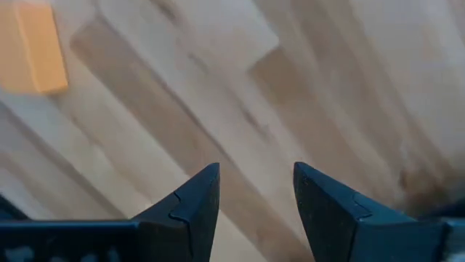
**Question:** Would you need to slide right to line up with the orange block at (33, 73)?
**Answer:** No.

